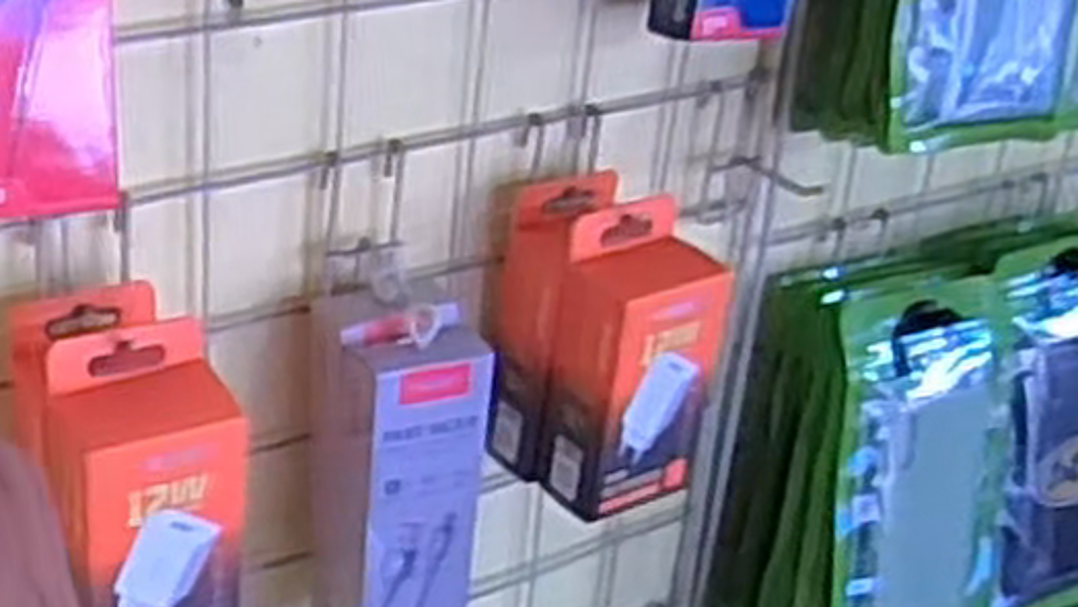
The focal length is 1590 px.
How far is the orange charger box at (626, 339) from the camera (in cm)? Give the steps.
Edges: (651, 196), (601, 520)
True size ≈ 13.3 cm
Apparent size = √((651 − 601)² + (520 − 196)²) = 328 px
Distance = focal length × true size ÷ apparent size = 1590 × 13.3 ÷ 328 = 64.5 cm
